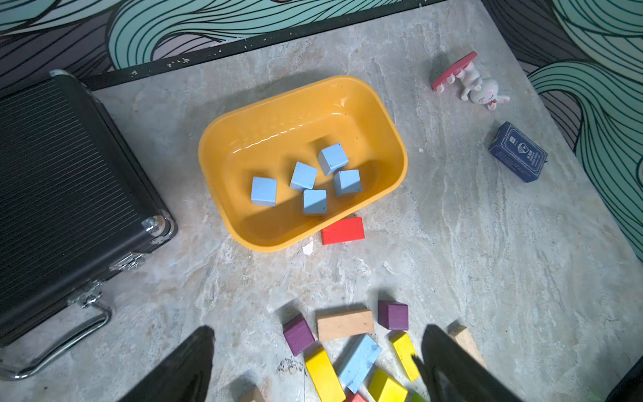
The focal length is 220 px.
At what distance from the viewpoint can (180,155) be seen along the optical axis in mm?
313

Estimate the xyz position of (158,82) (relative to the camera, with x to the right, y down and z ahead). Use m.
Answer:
(-0.233, -0.168, 0.331)

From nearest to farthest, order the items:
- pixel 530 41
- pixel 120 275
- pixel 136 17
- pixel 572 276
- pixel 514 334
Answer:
pixel 120 275 < pixel 136 17 < pixel 514 334 < pixel 572 276 < pixel 530 41

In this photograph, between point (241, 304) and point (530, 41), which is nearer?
point (241, 304)

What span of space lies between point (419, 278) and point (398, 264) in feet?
0.126

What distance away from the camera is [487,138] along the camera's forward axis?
415 millimetres

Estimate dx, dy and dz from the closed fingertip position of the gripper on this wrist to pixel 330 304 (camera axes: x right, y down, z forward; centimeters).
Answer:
(1.8, 7.7, 21.3)

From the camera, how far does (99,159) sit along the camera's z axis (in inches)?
9.25

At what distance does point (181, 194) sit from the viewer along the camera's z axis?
303mm

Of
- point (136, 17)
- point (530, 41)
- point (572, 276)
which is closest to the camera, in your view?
point (136, 17)

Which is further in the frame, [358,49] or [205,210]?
[358,49]

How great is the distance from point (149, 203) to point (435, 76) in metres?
0.496

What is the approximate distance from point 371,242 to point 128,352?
1.068 feet

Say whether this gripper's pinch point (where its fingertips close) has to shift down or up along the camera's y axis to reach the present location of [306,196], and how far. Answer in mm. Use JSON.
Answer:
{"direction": "up", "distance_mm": 60}

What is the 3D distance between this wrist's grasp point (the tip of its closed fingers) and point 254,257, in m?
0.225

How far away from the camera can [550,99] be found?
49.6 centimetres

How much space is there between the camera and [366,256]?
33.1 centimetres

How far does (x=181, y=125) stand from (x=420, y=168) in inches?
14.77

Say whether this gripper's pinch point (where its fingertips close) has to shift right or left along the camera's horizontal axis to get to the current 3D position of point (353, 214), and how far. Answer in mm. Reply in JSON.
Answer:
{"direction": "right", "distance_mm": 54}

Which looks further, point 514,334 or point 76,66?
point 514,334

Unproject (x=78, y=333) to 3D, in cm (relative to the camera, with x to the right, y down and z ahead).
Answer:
(-26.4, 13.3, 24.8)

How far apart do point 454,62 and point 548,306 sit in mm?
436

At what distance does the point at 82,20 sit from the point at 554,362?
797 mm

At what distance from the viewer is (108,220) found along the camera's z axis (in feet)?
0.740

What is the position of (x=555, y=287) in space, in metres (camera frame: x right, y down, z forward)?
(0.398, 0.128, 0.376)

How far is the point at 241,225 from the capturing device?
0.976ft

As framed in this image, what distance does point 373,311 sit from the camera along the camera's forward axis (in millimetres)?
316
